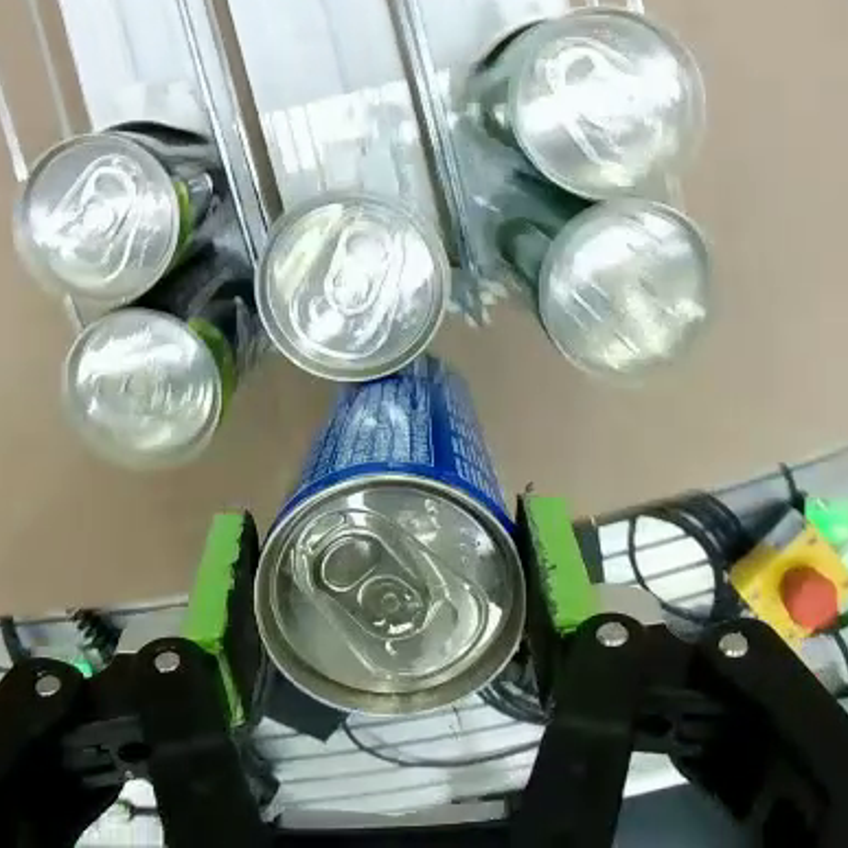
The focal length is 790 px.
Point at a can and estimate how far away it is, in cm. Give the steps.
Location: (388, 575)
Edges: (255, 590), (505, 508)
Apparent span = sqrt((505 - 255)^2 + (590 - 508)^2) = 263 px
True span: about 4.5 cm
Distance from the camera = focal length * true span / apparent span = 790 * 4.5 / 263 = 13.5 cm
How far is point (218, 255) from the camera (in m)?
0.311
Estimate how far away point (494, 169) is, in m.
0.334
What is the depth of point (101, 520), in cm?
40.2
